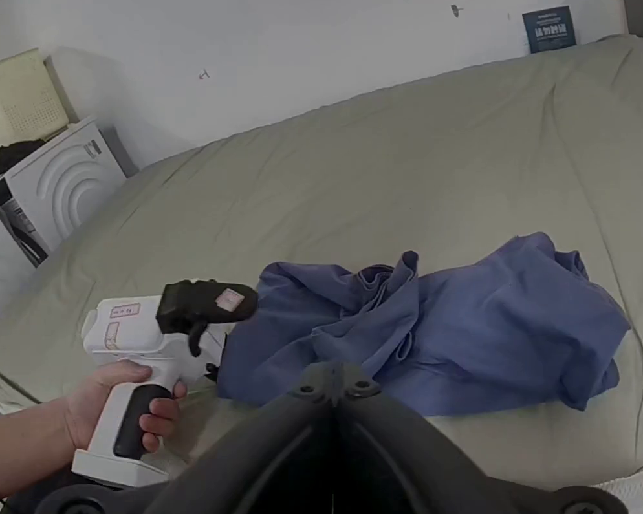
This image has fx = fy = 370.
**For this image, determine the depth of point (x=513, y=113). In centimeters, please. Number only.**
60.8

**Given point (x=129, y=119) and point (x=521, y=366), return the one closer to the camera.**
point (x=521, y=366)

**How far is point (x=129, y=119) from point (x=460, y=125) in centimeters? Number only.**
153.4

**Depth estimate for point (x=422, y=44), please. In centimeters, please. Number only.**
105.6

